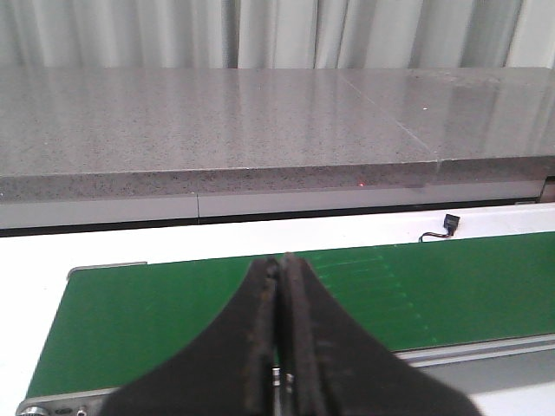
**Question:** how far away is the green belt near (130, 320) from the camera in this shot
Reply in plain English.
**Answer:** About 38.8 cm.

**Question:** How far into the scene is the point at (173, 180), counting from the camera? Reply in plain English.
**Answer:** 60.4 cm.

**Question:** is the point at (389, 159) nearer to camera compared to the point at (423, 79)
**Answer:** yes

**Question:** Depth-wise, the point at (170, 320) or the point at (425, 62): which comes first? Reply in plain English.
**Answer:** That's the point at (170, 320).

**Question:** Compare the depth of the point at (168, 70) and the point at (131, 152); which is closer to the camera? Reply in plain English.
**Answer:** Closer: the point at (131, 152)

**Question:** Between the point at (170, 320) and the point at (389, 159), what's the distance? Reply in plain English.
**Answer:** Around 41.7 cm, point to point.

